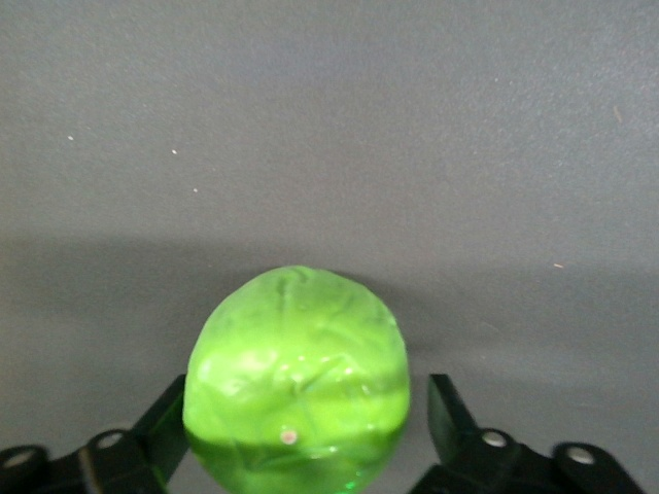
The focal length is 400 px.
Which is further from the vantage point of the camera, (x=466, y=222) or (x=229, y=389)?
(x=466, y=222)

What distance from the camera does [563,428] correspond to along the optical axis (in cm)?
17.9

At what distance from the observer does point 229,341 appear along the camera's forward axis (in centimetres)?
11.5

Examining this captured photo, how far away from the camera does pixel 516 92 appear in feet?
0.519

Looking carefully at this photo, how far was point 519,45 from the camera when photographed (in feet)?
0.510

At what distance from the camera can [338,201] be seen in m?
0.165

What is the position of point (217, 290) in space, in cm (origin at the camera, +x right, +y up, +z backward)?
(-4.9, -1.8, -17.1)

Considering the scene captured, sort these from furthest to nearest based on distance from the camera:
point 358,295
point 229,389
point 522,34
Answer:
point 522,34
point 358,295
point 229,389

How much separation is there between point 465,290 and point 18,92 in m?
0.202

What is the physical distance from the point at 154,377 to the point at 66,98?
0.403 feet

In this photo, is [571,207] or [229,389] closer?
[229,389]

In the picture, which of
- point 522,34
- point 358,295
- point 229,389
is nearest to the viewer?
point 229,389

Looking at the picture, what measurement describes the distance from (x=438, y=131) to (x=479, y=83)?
2.4 cm

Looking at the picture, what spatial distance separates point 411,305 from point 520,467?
8.1cm

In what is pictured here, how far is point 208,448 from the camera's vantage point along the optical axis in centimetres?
11.4

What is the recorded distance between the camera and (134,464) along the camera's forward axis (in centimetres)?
9.3

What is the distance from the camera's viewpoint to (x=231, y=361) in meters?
0.112

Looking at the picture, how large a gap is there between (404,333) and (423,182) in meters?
0.065

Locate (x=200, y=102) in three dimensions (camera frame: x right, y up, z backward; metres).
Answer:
(-0.053, 0.059, -0.160)

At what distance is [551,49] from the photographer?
0.511 ft

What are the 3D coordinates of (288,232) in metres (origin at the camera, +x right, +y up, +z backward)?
(-0.018, 0.007, -0.167)

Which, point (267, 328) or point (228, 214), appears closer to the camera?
point (267, 328)

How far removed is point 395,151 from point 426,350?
86 mm
